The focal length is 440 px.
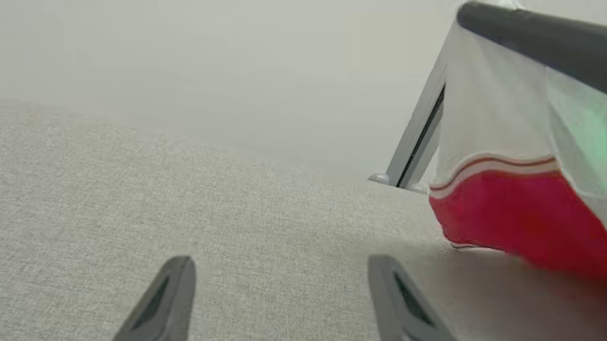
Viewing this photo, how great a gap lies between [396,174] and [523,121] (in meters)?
0.60

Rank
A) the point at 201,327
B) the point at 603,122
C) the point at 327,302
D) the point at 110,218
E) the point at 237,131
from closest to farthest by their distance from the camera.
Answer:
the point at 603,122 < the point at 201,327 < the point at 327,302 < the point at 110,218 < the point at 237,131

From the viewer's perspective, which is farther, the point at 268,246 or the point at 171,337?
the point at 268,246

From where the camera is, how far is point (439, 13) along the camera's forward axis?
690 mm

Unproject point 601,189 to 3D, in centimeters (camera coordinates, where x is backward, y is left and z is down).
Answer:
(-19.2, -12.9, 0.8)

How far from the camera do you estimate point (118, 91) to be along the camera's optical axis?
74.3 centimetres

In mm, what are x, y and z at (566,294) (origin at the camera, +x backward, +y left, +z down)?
(-335, -206, 97)

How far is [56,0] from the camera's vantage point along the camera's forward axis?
680 millimetres

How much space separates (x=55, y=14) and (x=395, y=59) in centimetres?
52.5

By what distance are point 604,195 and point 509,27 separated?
84 millimetres

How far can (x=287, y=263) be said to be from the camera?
0.908 feet

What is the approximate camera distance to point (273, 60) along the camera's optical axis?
72.2 centimetres

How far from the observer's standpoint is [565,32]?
0.17 m

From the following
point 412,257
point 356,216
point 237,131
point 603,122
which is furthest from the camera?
point 237,131

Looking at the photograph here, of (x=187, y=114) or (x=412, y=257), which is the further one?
(x=187, y=114)

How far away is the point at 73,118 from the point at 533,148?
37.9 centimetres

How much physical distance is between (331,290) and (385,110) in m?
0.54

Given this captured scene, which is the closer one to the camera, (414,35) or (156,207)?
(156,207)

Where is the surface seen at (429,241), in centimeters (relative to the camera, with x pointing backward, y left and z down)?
(-35.7, -10.3, 5.9)

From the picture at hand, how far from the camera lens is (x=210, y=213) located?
0.31 metres

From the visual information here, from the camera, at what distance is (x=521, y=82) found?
21.0 centimetres

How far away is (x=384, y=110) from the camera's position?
75.9 centimetres

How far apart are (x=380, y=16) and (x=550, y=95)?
0.53 m
